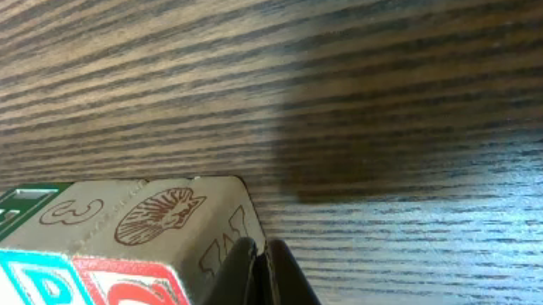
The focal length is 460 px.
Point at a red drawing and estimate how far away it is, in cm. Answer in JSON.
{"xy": [164, 212], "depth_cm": 10.4}
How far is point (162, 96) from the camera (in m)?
0.109
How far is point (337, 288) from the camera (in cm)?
11.2
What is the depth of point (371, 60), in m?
0.084
